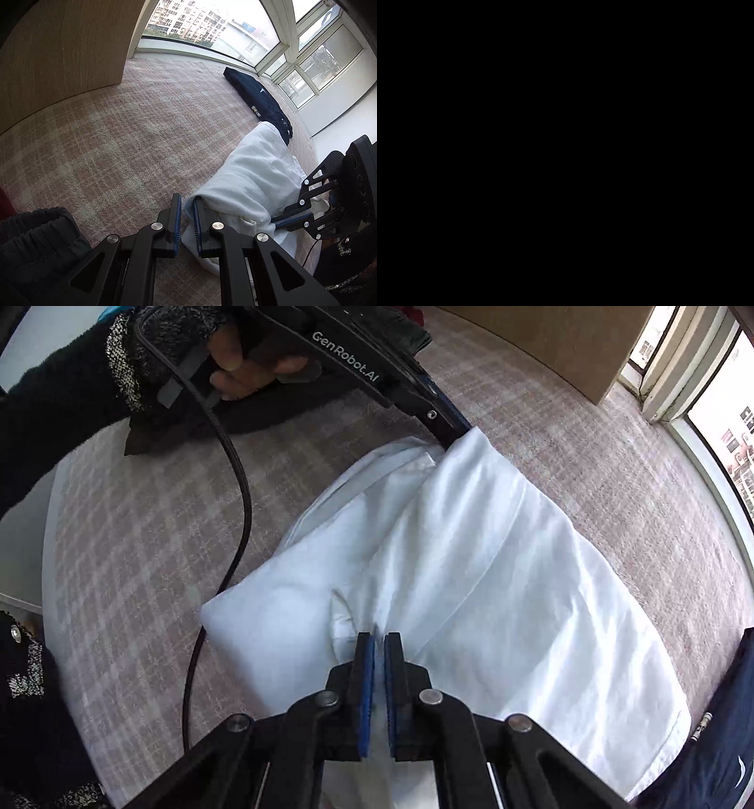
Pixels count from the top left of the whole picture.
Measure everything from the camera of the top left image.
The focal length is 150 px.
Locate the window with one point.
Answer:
(212, 23)

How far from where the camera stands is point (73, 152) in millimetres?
100

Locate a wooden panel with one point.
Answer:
(59, 47)

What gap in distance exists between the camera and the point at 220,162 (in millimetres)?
177

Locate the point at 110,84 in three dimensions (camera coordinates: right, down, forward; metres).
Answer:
(-0.097, -0.096, 0.151)

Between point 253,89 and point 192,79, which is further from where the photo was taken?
point 253,89

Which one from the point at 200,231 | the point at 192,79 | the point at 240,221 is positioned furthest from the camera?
the point at 192,79

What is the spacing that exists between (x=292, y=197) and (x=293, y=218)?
39 mm

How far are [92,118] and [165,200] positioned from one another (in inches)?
4.35

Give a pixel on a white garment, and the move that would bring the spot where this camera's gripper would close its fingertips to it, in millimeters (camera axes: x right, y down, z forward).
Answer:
(247, 170), offset (60, -24, 2)

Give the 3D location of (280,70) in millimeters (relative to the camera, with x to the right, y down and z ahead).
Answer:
(991, -933, 1083)

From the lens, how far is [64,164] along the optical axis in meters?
0.092

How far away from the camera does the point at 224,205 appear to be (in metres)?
0.101

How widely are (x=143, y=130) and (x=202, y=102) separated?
0.400 feet

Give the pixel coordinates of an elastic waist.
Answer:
(35, 235)

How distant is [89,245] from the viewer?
76 mm

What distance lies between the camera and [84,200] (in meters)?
0.091

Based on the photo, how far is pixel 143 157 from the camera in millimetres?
133

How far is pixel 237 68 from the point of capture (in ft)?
1.714

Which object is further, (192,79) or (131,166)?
(192,79)

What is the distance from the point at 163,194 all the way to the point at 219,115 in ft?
0.545

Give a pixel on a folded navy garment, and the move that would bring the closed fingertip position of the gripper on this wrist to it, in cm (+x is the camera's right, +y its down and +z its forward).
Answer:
[259,98], offset (19.5, -19.5, 19.9)
